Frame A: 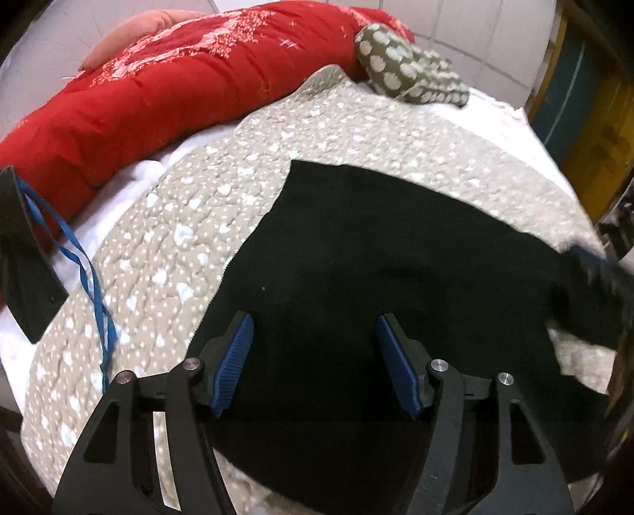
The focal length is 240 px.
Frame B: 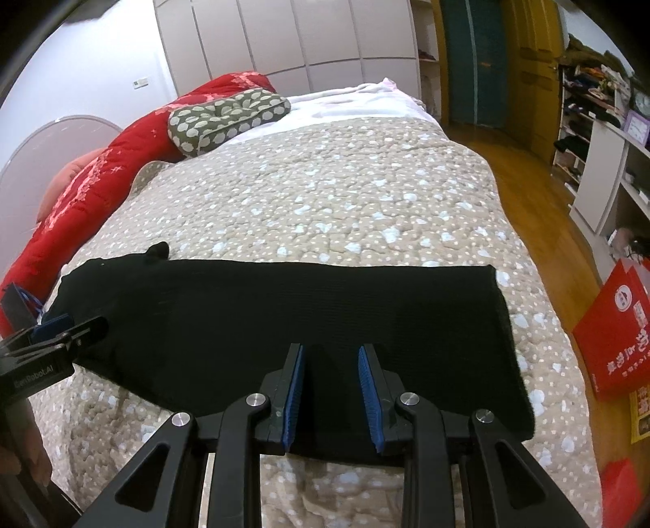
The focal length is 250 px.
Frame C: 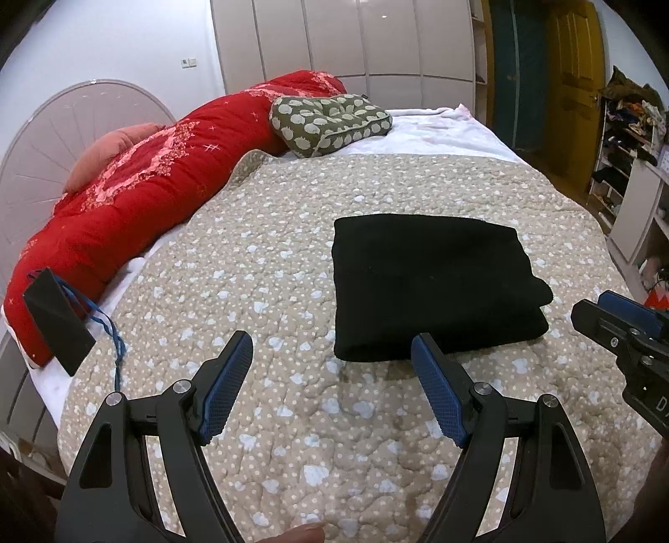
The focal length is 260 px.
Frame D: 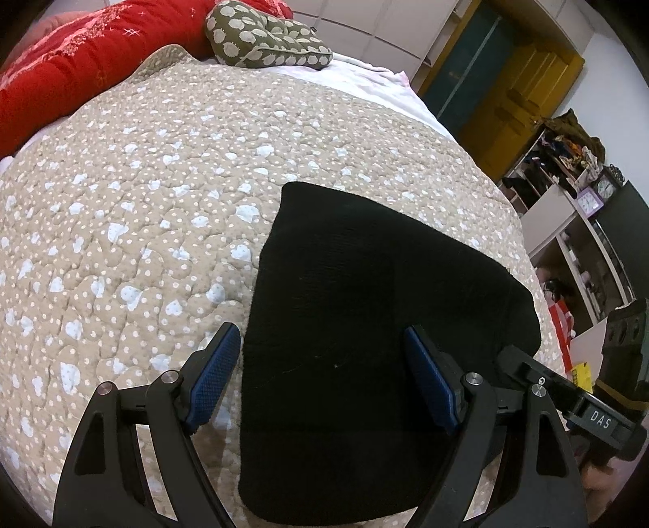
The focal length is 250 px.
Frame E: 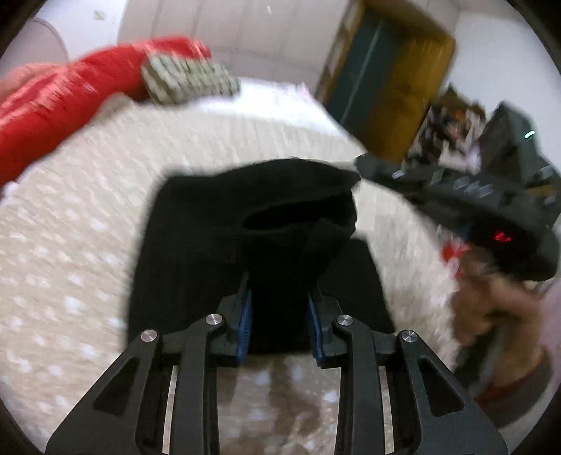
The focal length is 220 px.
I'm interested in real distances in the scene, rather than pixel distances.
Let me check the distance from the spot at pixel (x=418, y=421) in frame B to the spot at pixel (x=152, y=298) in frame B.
8.7 inches
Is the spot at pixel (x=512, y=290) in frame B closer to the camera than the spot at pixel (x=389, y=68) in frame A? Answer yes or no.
yes
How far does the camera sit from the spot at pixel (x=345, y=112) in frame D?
14.5 inches
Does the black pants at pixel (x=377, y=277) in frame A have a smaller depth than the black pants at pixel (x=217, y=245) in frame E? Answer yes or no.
yes
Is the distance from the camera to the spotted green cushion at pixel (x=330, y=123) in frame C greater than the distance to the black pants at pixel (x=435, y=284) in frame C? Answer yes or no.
yes
